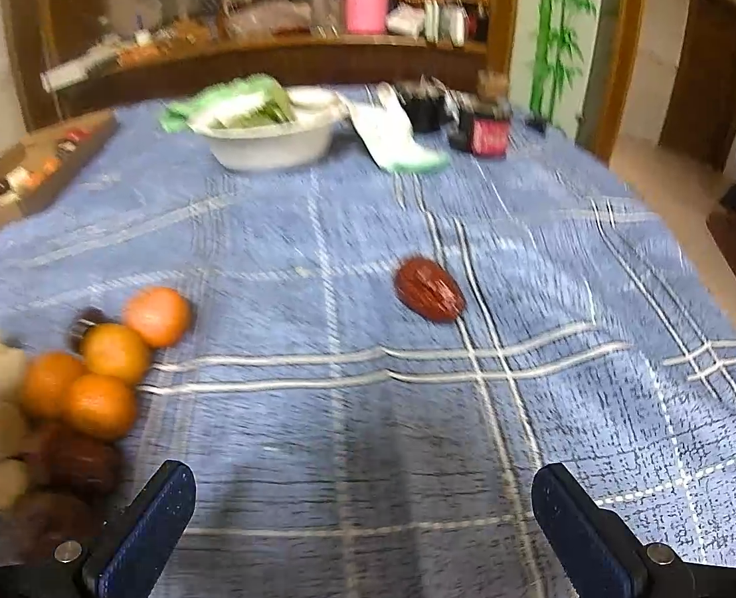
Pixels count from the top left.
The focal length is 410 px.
Of the pair the lone reddish-brown fruit at column 430, row 290 and the white bowl at column 270, row 144, the one farther out is the white bowl.
Comparing the surface at column 271, row 166 with the surface at column 457, row 391, the object at greater depth is the surface at column 271, row 166.
The camera's distance to the surface at column 25, row 233 comes out to 11.7 inches.
In camera coordinates, the surface at column 204, row 412 has a depth of 6.7 inches.
The surface at column 481, row 230 appears at a camera distance of 9.1 inches.
The distance between the lens and the surface at column 558, row 520 is 3.2 inches.
The surface at column 493, row 165 appears at a camera distance of 15.0 inches.
